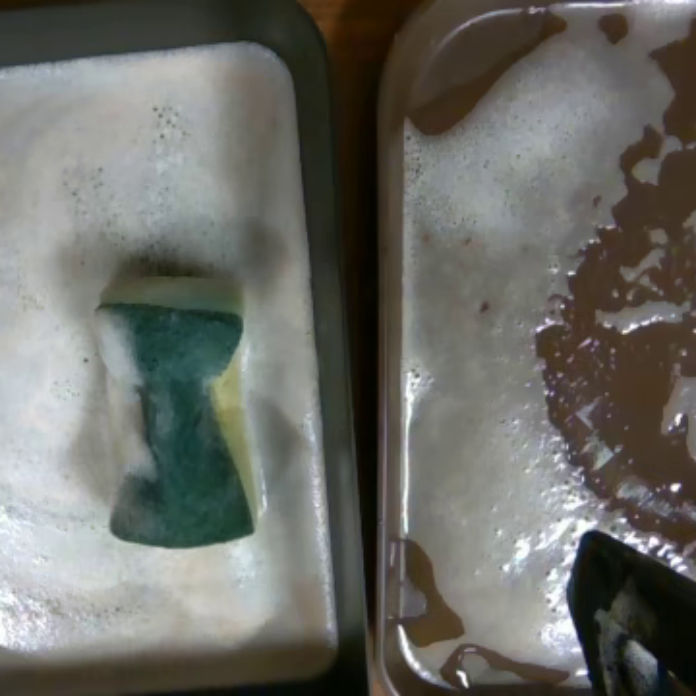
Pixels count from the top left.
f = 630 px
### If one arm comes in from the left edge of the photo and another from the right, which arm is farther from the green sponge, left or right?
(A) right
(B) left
A

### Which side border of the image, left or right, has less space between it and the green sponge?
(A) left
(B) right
A

